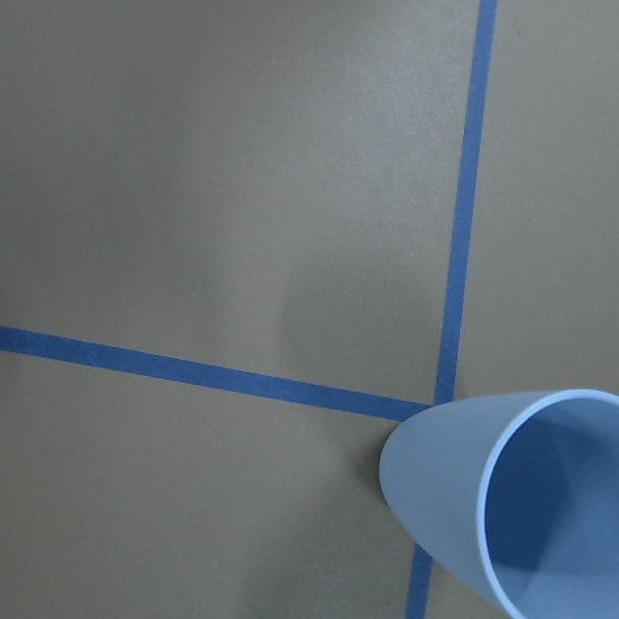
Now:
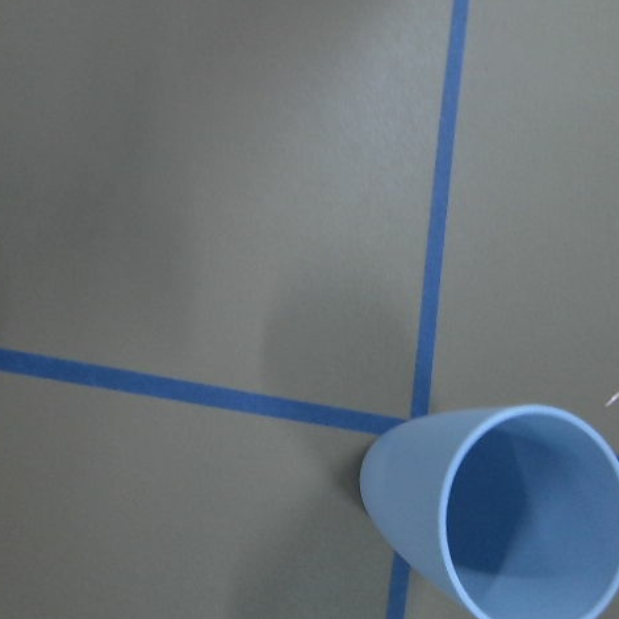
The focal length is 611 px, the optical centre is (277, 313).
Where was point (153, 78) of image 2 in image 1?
[159, 35]
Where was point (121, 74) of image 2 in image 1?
[125, 30]
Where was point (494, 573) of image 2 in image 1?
[531, 571]
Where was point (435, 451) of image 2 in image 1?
[469, 436]
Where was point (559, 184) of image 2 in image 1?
[595, 155]
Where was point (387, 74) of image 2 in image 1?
[411, 34]
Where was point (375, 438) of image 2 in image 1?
[396, 424]
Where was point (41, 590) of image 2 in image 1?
[36, 585]
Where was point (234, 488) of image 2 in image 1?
[245, 477]
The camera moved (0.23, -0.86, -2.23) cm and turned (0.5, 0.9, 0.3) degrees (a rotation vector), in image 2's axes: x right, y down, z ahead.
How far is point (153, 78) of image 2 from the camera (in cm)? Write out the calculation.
In image 1: (159, 35)
Lens distortion: small
Corrected for the turn = (159, 35) rotated by (-0.5, -0.9, -0.3) degrees = (148, 41)
Disparity in y = 41 − 78 = -37 px
Pixels from centre = 41 − 313 = -272 px
Depth = (focal length × move down − pixels from centre × move ahead) ÷ disparity = (611 × (-0.86) − (-272) × (-2.23)) ÷ (-37) = (-525.46 − 606.56) ÷ (-37) = -1132.02 ÷ (-37) = 30.6 cm
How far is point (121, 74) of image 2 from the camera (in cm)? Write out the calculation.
In image 1: (125, 30)
Lens distortion: small
Corrected for the turn = (125, 30) rotated by (-0.5, -0.9, -0.3) degrees = (114, 36)
Disparity in y = 36 − 74 = -38 px
Pixels from centre = 36 − 313 = -277 px
Depth = (focal length × move down − pixels from centre × move ahead) ÷ disparity = (611 × (-0.86) − (-277) × (-2.23)) ÷ (-38) = (-525.46 − 617.71) ÷ (-38) = -1143.17 ÷ (-38) = 30.1 cm
